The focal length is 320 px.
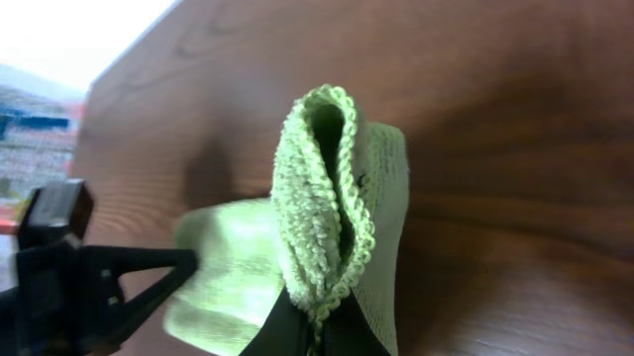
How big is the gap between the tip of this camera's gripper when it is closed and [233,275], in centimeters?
15.2

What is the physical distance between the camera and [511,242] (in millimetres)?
133

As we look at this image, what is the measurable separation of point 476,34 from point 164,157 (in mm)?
356

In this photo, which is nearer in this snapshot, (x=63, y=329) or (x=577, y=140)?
(x=577, y=140)

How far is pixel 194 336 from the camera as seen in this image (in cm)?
23.1

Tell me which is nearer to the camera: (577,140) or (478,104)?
(577,140)

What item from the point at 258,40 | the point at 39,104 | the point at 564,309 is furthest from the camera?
the point at 39,104

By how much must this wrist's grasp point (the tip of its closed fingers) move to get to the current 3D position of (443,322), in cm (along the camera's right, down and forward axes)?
(5.9, 3.2, 5.0)

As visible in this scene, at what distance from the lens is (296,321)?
0.063 m

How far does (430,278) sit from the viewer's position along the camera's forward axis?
15.3 centimetres

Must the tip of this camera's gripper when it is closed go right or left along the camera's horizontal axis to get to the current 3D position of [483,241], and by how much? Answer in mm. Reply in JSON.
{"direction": "right", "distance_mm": 75}

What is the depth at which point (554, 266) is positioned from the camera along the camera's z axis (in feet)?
0.402

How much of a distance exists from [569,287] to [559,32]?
0.106 meters

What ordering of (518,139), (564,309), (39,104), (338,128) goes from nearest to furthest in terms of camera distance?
(338,128) < (564,309) < (518,139) < (39,104)

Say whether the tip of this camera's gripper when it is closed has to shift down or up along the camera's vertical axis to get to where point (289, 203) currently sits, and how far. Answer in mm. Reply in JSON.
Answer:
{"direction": "up", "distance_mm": 28}

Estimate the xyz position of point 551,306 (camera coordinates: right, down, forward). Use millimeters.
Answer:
(90, 49, 121)

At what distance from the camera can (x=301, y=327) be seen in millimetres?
61

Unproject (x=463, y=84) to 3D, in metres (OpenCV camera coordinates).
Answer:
(0.075, -0.046, 0.160)

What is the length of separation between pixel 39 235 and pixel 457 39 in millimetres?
304

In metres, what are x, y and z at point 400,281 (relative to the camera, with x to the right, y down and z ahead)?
(0.044, 0.053, 0.162)

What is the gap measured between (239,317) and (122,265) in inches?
3.81

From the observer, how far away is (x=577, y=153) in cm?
12.4

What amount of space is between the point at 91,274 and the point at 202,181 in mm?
125

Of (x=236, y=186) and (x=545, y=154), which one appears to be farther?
(x=236, y=186)

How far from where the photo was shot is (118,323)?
0.212 m

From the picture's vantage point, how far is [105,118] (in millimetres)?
632

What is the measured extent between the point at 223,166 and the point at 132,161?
0.256 metres
